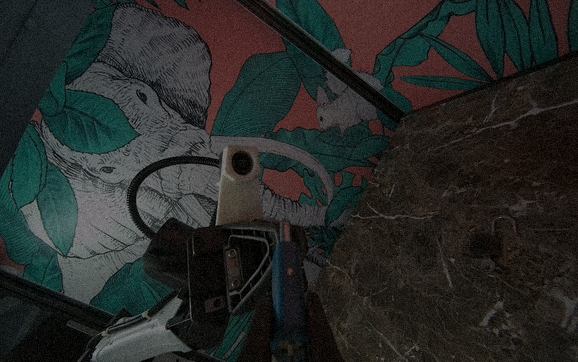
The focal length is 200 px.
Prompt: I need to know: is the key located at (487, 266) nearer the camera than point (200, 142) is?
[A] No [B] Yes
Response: B

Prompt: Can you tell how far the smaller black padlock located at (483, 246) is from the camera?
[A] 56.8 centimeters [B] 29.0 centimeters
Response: B

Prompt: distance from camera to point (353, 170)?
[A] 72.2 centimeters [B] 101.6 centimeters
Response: A

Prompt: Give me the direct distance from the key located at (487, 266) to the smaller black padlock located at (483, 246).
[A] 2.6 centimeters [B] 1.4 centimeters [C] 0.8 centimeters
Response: A

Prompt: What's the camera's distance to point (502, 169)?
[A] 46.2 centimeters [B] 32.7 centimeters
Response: B

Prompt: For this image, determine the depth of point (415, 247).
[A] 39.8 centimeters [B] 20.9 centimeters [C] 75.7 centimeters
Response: A

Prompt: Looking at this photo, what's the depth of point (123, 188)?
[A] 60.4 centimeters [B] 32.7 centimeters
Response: A

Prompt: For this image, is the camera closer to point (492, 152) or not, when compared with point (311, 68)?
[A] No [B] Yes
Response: B

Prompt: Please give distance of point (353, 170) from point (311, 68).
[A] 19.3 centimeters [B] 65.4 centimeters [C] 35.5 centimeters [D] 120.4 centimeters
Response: C

